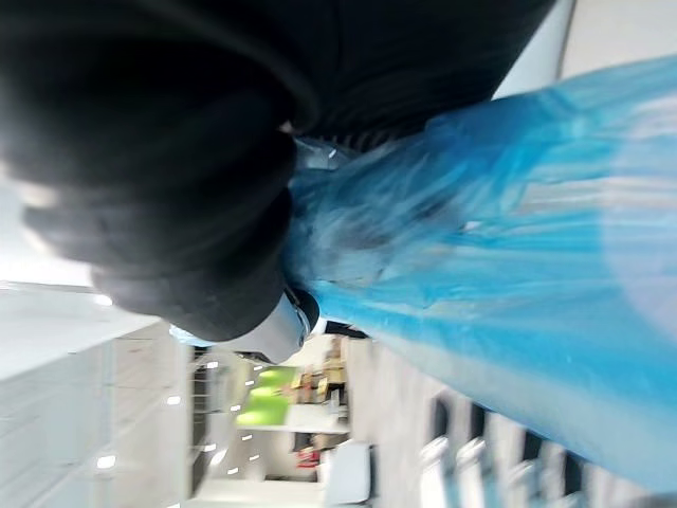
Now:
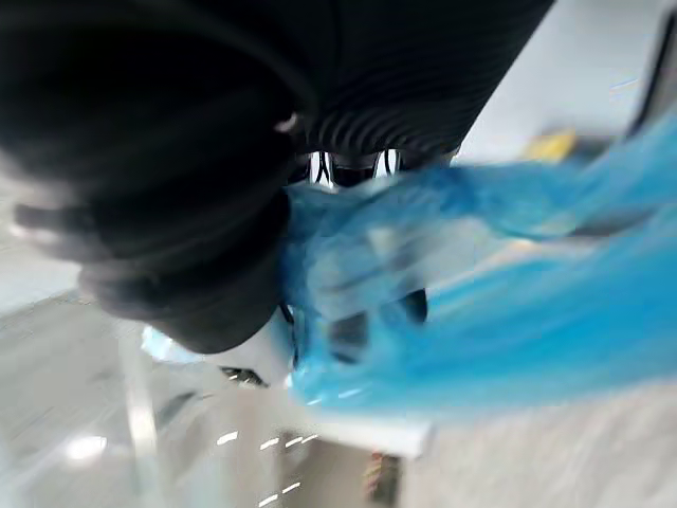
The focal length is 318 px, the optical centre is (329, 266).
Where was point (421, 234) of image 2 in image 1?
moved
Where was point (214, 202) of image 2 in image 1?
on the gripper
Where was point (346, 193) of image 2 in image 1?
moved
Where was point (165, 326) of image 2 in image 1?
on the gripper
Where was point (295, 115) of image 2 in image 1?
on the gripper
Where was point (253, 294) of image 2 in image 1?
on the gripper
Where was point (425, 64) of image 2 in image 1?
on the gripper
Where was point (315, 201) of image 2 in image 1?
moved
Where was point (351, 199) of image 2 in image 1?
moved
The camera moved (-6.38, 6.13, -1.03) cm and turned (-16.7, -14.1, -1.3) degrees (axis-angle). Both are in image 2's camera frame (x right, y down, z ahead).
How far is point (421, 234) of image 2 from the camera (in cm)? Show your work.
Same point in image 1: it moved, so can't triangulate
Estimated depth ≈ 9.9 cm
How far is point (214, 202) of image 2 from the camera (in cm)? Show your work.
Same point in image 1: it moves with the camera, so can't triangulate
Estimated depth ≈ 5.2 cm
